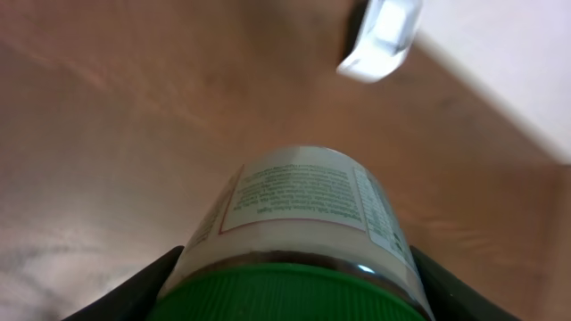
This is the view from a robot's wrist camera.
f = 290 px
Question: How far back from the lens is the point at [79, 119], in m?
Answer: 0.335 m.

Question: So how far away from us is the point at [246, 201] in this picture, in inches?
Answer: 3.0 in.

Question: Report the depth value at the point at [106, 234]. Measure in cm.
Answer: 34.9 cm.

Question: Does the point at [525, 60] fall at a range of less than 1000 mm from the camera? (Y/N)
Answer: Y.

